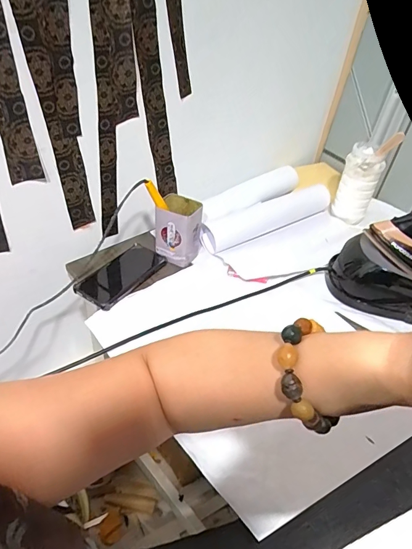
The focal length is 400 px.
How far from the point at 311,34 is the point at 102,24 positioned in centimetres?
50.8

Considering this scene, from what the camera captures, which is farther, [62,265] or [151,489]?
[151,489]

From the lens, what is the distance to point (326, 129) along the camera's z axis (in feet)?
3.456

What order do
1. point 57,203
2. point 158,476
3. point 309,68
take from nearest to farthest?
point 57,203 < point 309,68 < point 158,476

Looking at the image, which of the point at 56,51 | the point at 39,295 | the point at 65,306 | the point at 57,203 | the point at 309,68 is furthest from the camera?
the point at 309,68

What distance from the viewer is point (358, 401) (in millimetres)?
236

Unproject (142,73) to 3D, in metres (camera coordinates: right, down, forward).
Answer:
(-0.101, -0.322, 0.639)

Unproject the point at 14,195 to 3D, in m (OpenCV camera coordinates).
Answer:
(-0.303, -0.124, 0.630)

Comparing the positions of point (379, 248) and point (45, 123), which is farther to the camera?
point (379, 248)

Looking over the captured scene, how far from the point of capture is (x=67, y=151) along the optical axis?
2.102 ft

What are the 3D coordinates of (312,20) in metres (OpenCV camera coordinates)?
(0.222, -0.530, 0.833)

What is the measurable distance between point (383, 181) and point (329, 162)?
213 mm

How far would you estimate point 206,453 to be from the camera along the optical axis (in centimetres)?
50.7

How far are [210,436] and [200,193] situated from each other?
562mm

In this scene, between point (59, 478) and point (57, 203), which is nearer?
point (59, 478)

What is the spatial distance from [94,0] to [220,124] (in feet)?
1.233

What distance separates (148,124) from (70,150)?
145 millimetres

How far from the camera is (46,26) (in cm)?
51.9

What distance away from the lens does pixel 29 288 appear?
732mm

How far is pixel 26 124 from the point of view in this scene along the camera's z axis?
575mm

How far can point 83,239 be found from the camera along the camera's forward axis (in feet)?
2.427

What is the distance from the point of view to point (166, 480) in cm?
101.6

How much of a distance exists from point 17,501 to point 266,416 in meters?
0.160
